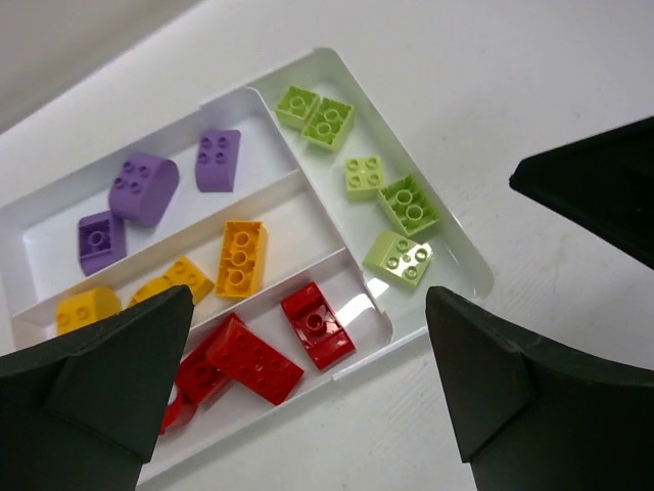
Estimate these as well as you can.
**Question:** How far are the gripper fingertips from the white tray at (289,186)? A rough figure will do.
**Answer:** 21 centimetres

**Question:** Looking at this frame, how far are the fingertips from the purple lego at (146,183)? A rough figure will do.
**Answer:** 25 centimetres

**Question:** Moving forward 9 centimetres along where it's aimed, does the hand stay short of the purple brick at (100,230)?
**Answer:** yes

